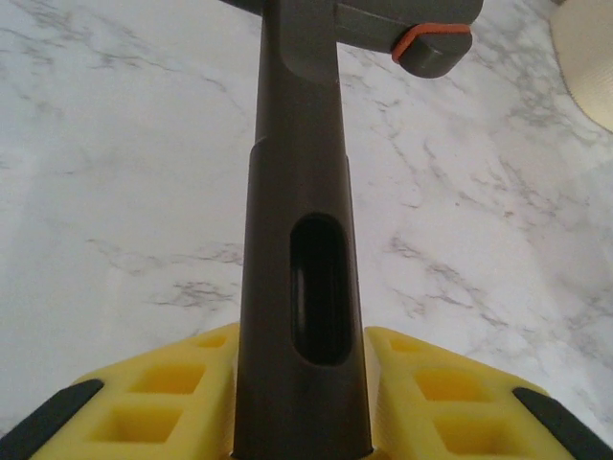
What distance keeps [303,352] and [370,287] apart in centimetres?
18.1

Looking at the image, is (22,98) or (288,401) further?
(22,98)

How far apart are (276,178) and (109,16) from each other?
227 millimetres

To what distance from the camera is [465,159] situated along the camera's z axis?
1.136ft

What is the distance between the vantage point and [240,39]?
0.272m

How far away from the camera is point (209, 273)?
8.22 inches

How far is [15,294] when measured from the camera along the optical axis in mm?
167

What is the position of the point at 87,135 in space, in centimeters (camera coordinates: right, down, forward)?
(-11.9, -5.1, 20.3)

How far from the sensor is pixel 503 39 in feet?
1.499

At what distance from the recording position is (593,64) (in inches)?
18.32

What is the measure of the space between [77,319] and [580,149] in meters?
0.547

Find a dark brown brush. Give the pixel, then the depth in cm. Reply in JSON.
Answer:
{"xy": [297, 192], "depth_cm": 7.6}

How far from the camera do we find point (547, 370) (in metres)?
0.306

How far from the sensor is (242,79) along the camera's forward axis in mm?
261

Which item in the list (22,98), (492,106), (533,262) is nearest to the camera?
(22,98)

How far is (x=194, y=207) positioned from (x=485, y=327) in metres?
0.234

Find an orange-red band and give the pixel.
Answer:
(441, 29)

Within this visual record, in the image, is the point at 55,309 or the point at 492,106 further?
the point at 492,106

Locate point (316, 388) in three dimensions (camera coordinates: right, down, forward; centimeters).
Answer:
(0.2, 2.8, 6.5)
